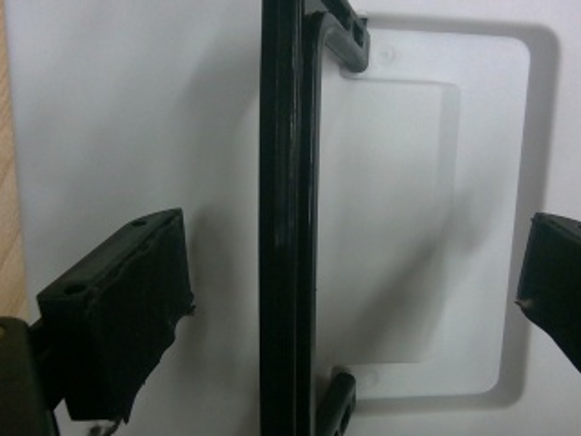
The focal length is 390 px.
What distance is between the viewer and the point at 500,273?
0.119m

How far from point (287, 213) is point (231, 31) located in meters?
0.065

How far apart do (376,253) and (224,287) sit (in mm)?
46

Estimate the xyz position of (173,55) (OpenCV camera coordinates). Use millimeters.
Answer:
(-31, -44, 108)

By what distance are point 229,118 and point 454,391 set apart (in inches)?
4.31

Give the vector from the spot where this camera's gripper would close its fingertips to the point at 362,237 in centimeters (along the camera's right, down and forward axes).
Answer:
(0.3, -0.1, 0.5)

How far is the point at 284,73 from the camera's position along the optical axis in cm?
6.6

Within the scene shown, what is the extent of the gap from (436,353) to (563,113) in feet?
0.271

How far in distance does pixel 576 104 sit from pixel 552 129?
10mm

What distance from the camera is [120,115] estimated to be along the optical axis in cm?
11.0

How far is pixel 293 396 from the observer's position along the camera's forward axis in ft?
0.238

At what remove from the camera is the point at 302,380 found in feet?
0.244

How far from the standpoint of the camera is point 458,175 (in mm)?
114

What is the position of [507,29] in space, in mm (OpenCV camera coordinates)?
(63, -54, 109)

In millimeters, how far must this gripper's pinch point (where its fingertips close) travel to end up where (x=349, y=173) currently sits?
20

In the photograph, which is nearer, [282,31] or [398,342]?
[282,31]

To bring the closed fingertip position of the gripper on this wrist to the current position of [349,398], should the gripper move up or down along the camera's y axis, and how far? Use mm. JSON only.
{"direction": "down", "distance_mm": 47}

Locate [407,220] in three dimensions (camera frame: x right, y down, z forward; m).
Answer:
(0.035, 0.001, 0.116)

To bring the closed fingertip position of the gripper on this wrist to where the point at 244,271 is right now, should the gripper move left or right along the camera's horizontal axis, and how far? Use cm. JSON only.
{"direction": "left", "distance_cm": 3.1}

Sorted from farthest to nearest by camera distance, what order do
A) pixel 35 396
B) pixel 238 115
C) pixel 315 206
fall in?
pixel 238 115
pixel 315 206
pixel 35 396

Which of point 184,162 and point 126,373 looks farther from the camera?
point 184,162

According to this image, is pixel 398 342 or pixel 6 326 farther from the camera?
pixel 398 342

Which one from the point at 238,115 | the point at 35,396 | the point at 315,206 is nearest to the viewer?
the point at 35,396

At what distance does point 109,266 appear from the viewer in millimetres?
70

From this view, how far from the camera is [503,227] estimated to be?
0.383ft

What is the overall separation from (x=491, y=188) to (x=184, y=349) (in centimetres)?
10.4

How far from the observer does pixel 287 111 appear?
0.218ft
